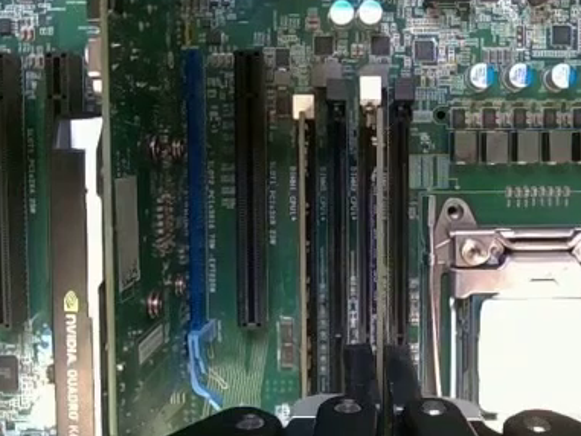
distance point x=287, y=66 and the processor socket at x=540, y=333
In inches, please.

About 4.8 inches

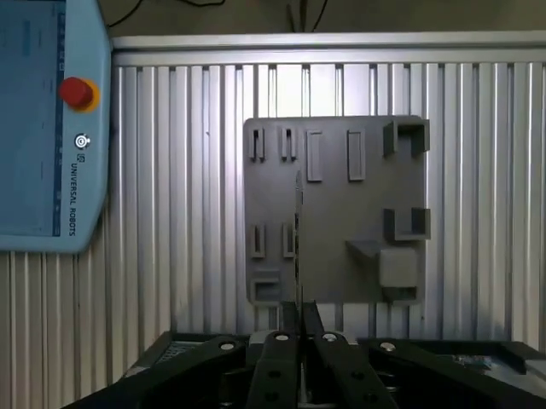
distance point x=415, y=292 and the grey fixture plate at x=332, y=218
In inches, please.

About 4.6 inches

